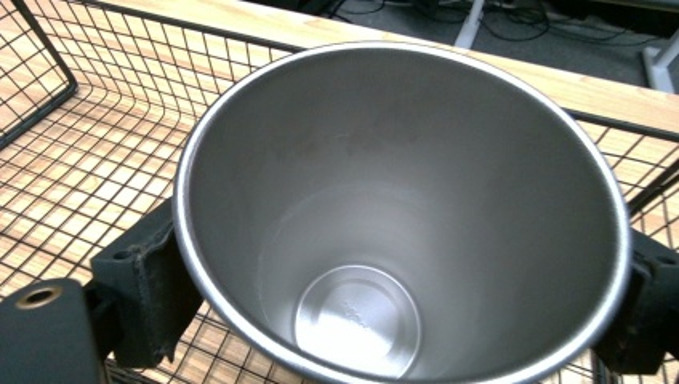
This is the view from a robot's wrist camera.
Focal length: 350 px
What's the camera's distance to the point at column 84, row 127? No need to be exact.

24 cm

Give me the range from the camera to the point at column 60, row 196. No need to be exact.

20 cm

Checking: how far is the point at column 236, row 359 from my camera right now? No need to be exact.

15 cm

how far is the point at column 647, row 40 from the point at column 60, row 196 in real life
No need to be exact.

207 cm

